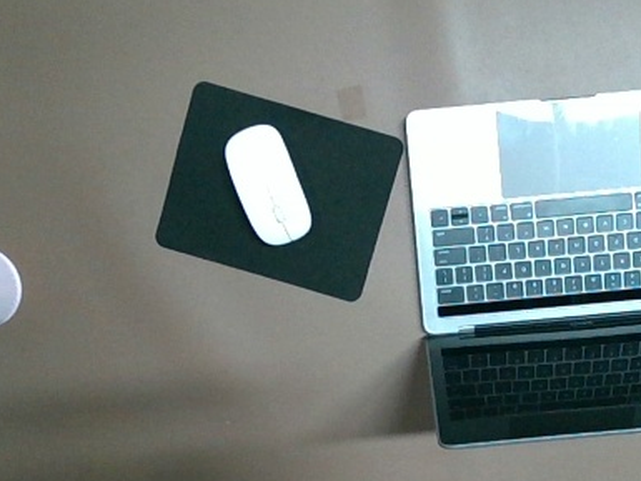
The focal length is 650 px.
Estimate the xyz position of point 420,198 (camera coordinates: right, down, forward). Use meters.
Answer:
(0.095, -0.039, 0.610)

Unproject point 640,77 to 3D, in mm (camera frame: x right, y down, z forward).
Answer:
(299, -153, 591)

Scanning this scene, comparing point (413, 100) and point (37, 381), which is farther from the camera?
point (37, 381)

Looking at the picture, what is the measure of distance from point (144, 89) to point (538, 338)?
43.9 centimetres

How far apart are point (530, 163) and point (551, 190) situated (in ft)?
0.106

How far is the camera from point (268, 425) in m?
0.637

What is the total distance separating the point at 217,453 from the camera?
64.3 cm

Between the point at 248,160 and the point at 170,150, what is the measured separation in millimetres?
84

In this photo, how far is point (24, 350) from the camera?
665 millimetres

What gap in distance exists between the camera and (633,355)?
1.680 ft

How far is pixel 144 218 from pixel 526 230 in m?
0.368

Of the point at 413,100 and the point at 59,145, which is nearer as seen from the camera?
the point at 413,100

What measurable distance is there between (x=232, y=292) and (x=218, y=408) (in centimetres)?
11.8

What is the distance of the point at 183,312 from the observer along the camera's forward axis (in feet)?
2.117

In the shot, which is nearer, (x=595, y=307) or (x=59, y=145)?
(x=595, y=307)

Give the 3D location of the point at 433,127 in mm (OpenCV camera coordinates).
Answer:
(106, -105, 607)

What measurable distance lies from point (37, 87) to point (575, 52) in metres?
0.509

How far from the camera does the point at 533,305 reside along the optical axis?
600 mm

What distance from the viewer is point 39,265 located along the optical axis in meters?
0.662

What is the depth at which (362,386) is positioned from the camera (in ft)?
2.052

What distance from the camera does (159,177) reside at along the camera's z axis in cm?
64.6
